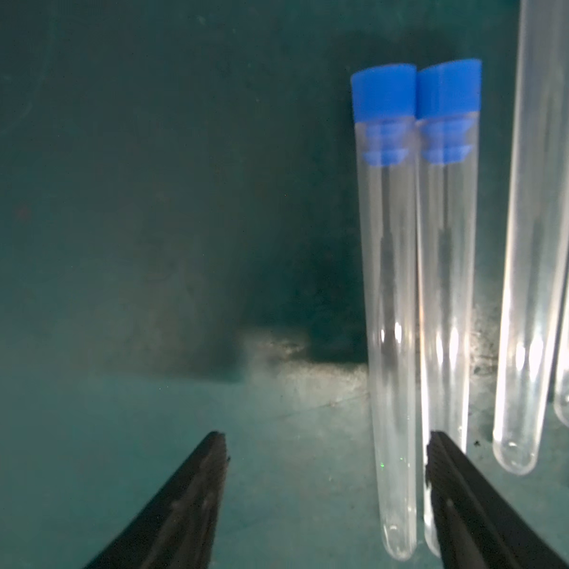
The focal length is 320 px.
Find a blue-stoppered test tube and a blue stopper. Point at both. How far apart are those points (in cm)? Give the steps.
Blue-stoppered test tube: pixel (382, 86), depth ≈ 7.7 cm
Blue stopper: pixel (449, 84), depth ≈ 7.4 cm
Gap in the image plane ≈ 1.5 cm
Depth gap = 7.7 − 7.4 = 0.3 cm
Straight-line distance = √(gap in the image plane² + depth gap²) = √(1.5² + 0.3²) = 1.5 cm
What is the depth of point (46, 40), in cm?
8.0
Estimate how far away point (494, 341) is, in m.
0.102
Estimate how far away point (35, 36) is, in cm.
8.0
